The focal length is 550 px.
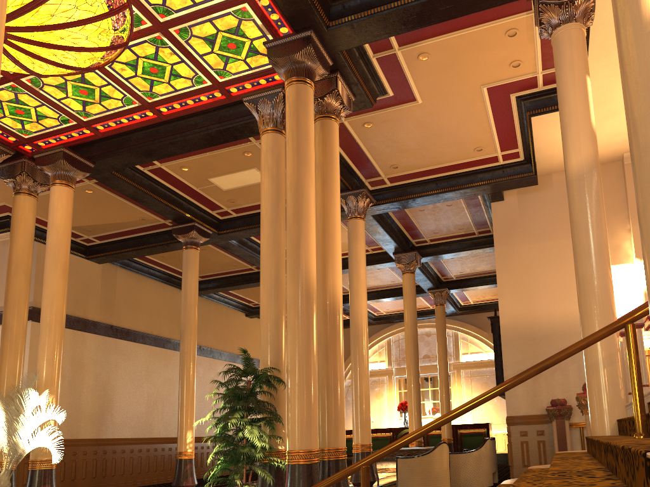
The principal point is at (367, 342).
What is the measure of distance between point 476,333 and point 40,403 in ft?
56.5

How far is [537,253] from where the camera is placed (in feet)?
37.3

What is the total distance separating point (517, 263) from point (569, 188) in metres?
5.70

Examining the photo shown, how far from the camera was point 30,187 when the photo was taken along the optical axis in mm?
9383

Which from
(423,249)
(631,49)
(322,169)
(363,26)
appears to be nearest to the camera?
(631,49)

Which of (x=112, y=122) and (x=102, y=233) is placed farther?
(x=102, y=233)

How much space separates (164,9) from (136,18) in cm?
40

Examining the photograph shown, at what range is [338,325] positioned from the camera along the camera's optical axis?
7056 millimetres

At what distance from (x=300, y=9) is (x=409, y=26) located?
4.30 feet

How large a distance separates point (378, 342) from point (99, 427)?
488 inches

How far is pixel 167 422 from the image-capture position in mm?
16620

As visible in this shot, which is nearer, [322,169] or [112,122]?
[322,169]

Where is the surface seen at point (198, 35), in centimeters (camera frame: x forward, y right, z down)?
(705, -223, -391)

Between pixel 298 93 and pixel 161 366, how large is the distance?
11831mm

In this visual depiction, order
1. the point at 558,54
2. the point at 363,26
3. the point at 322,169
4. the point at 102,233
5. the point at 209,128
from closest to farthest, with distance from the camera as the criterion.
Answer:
the point at 558,54
the point at 363,26
the point at 322,169
the point at 209,128
the point at 102,233

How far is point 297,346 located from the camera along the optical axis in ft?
20.3

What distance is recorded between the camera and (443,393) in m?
18.1

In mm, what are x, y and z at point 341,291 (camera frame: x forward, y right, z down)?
(7203, -365, -658)

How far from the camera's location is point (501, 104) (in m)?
8.86

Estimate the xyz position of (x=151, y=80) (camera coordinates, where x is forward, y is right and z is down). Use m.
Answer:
(7.86, -3.14, -3.73)

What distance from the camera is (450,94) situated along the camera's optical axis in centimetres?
852

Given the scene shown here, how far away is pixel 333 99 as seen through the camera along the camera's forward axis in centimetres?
749

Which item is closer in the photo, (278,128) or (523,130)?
(278,128)
